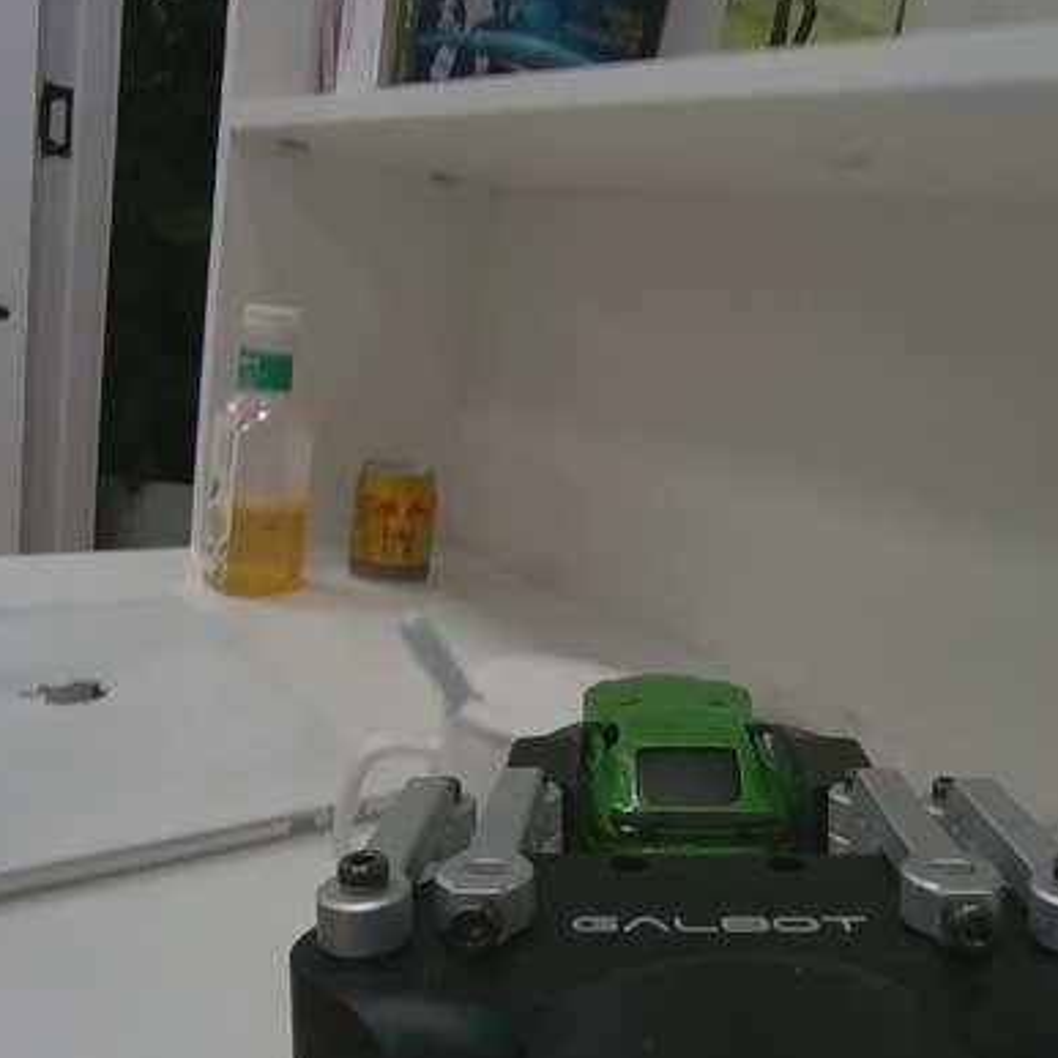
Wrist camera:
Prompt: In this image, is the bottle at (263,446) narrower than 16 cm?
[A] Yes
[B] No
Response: A

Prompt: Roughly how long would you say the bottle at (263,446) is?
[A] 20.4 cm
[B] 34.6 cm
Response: A

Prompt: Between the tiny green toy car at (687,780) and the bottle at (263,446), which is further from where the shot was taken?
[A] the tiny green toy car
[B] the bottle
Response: B

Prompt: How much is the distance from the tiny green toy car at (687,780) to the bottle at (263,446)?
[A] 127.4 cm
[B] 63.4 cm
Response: B

